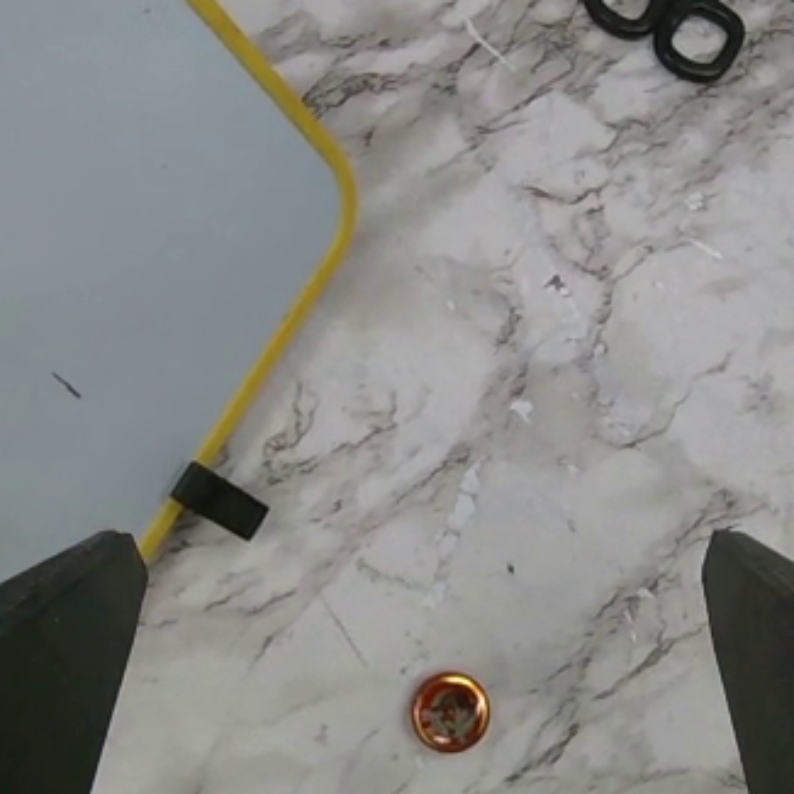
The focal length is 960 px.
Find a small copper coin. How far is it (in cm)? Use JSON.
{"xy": [449, 712], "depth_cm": 31.1}
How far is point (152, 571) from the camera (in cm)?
31.2
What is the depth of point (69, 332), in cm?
24.4
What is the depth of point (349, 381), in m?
0.327
